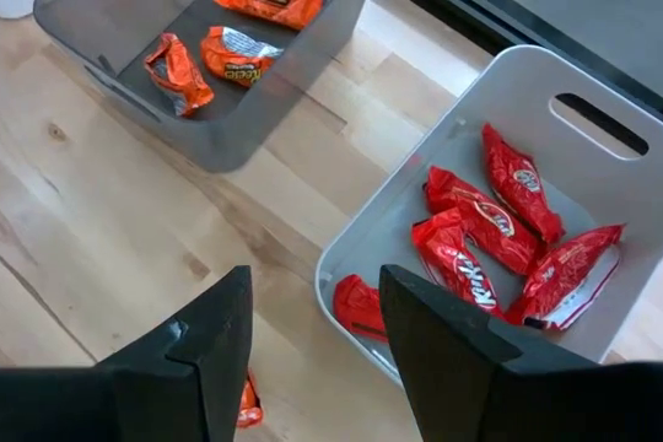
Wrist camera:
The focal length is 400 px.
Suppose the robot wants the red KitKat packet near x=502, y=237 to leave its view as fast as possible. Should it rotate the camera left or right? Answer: Left.
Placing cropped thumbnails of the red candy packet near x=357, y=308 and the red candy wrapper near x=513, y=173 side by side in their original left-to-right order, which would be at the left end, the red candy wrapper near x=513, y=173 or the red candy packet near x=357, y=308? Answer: The red candy packet.
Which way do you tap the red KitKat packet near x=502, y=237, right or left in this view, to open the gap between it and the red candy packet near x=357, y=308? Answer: Right.
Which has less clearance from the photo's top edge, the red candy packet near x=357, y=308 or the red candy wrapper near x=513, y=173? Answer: The red candy wrapper.
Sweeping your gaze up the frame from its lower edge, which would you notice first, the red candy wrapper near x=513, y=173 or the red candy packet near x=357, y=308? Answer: The red candy packet.
